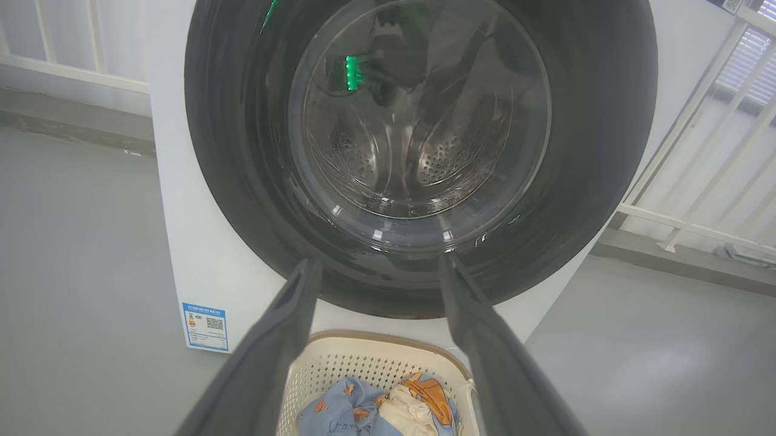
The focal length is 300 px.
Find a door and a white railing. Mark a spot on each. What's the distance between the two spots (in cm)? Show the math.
Door: pixel (606, 151), depth ≈ 30.0 cm
White railing: pixel (697, 224), depth ≈ 121.3 cm
Offset across the image ≈ 110.9 cm
Depth offset = 121.3 - 30.0 = 91.3 cm
Total distance = sqrt(offset across the image^2 + depth offset^2) = sqrt(110.9^2 + 91.3^2) = 143.6 cm
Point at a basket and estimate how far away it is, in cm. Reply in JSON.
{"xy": [364, 357], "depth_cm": 49.0}
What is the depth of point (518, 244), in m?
0.369
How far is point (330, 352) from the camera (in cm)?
47.3
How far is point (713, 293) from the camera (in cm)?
115.7
